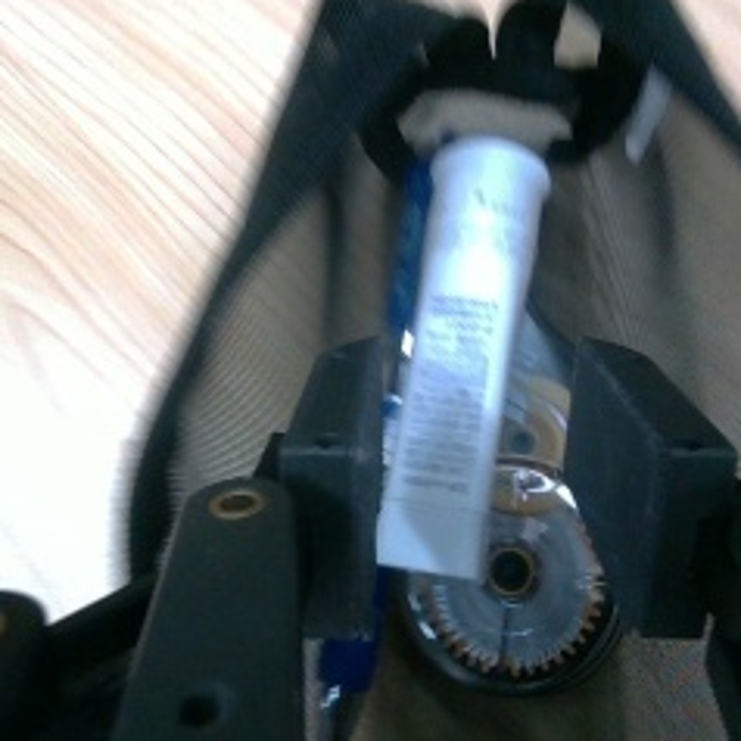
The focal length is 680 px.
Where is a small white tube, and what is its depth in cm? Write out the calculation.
Position in the image: (490, 175)
Opposite edges: (423, 571), (496, 139)
Size in pixels = sqrt((496 - 423)^2 + (571 - 139)^2) = 438 px
Real size: about 8.9 cm
Distance = focal length * real size / size in pixels = 680 * 8.9 / 438 = 13.8 cm
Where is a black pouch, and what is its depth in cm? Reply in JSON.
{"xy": [692, 269], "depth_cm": 17.0}
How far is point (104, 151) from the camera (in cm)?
19.0
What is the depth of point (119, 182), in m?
0.187
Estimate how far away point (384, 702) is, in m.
0.147
